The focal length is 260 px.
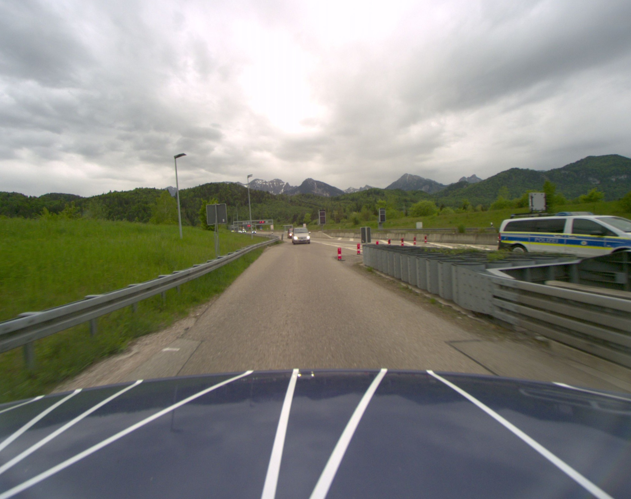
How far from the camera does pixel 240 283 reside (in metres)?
8.89

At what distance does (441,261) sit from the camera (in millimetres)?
7062

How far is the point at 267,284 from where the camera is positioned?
8.66 metres

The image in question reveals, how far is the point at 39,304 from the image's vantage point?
477cm

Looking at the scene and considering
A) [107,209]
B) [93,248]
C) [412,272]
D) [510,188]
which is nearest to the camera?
[412,272]

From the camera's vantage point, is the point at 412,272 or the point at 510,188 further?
the point at 510,188

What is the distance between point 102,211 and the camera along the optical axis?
2635 centimetres

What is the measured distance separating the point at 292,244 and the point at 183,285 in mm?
23526

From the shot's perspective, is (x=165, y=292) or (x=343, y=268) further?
(x=343, y=268)

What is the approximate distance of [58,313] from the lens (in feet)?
15.5

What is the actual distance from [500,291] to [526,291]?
1.30 metres

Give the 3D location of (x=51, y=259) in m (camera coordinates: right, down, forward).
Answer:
(-7.54, 0.28, 6.89)

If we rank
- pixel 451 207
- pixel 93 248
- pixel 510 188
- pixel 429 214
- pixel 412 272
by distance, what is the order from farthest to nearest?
1. pixel 429 214
2. pixel 451 207
3. pixel 510 188
4. pixel 93 248
5. pixel 412 272

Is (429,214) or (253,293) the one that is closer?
(253,293)

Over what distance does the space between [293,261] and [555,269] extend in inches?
443

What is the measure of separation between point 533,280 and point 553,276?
40 cm

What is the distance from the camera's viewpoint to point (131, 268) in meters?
7.81

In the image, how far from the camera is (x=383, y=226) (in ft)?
204

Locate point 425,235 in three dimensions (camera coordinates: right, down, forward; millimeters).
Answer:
(11072, -1498, 27482)

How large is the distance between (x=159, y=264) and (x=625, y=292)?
11.2m

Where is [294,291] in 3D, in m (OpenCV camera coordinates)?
(-0.65, 1.22, 7.76)

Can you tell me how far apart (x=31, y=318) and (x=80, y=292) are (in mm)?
1388

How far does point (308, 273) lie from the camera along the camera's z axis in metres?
10.9
